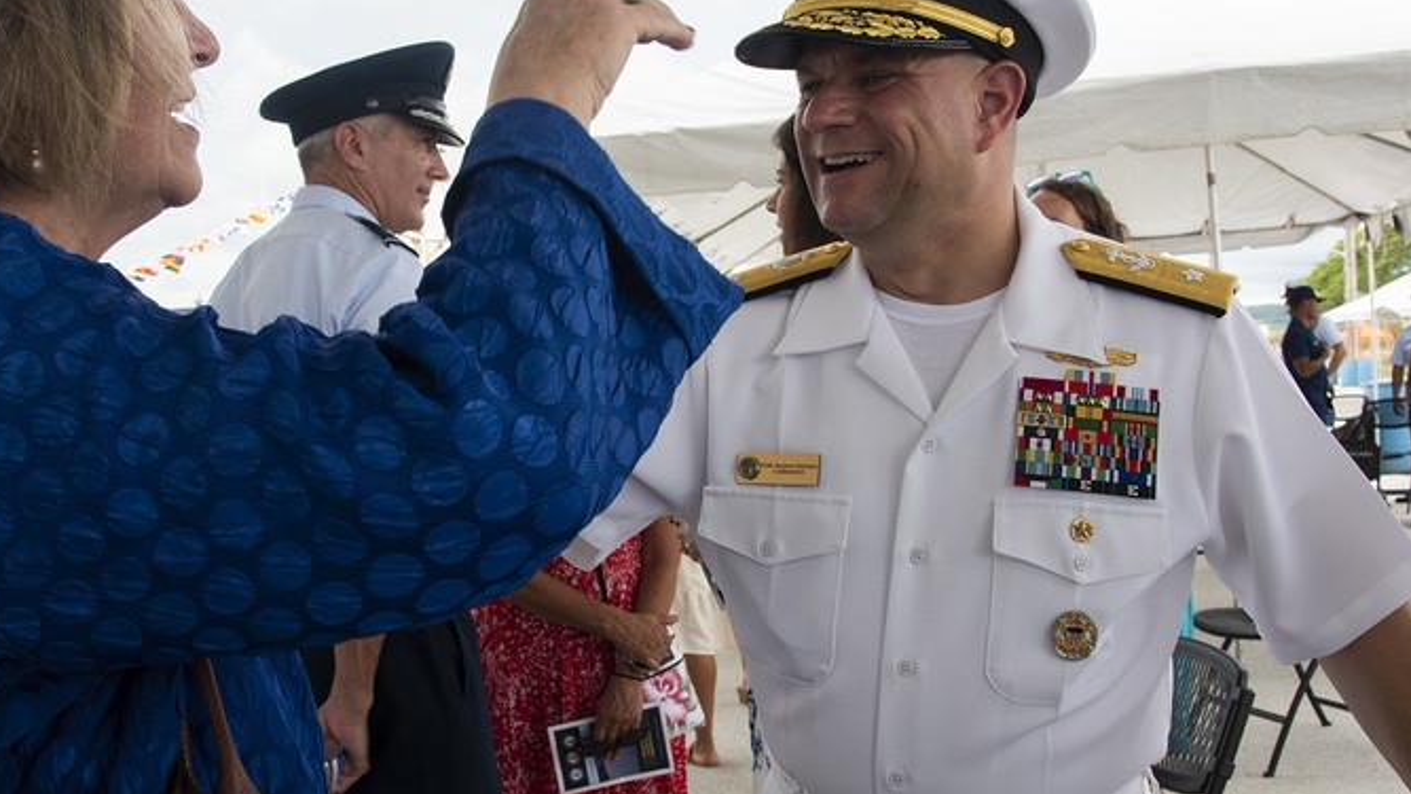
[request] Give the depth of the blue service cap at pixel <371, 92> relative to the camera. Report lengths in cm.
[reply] 255cm
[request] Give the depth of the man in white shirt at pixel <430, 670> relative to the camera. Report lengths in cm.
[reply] 221cm
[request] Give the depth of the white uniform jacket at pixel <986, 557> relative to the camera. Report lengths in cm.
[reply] 150cm
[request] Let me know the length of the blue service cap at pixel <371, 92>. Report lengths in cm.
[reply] 27cm
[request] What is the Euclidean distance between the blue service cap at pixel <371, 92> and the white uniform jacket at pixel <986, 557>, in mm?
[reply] 1316mm
